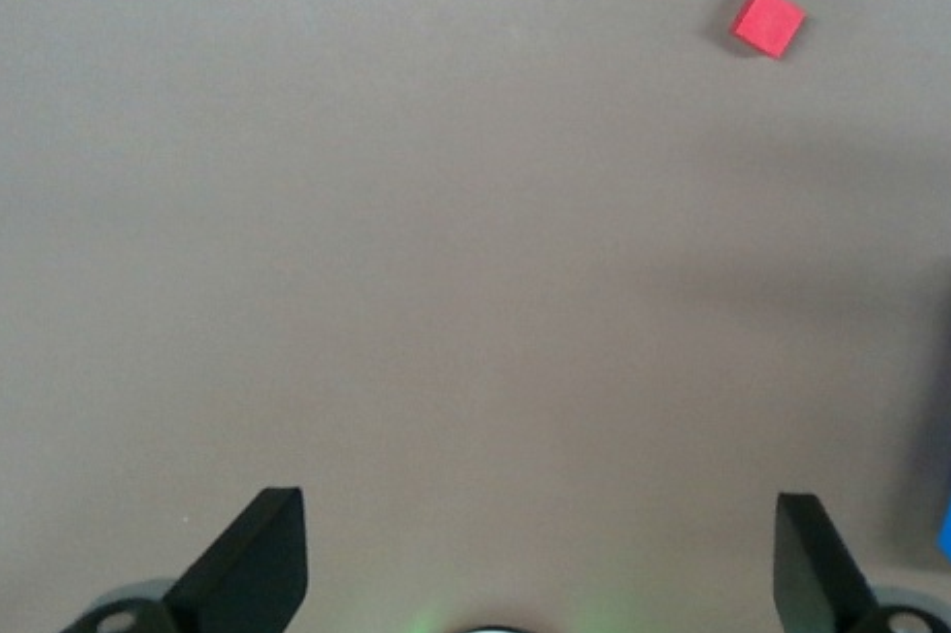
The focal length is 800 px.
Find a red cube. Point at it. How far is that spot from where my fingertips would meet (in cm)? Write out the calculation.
Where the fingertips would meet: at (542, 543), depth: about 16.4 cm
Red cube: at (766, 21), depth: about 54.4 cm
Ahead = object depth - fingertip depth = 54.4 - 16.4 = 38.0 cm
Right of the fingertips: about 12.9 cm
Down from the fingertips: about -21.2 cm
Straight-line distance = sqrt(ahead^2 + right^2 + down^2) = sqrt(38.0^2 + 12.9^2 + (-21.2)^2) = 45.4 cm
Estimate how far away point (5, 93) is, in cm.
59.8
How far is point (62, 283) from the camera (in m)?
0.636
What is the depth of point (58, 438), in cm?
67.3
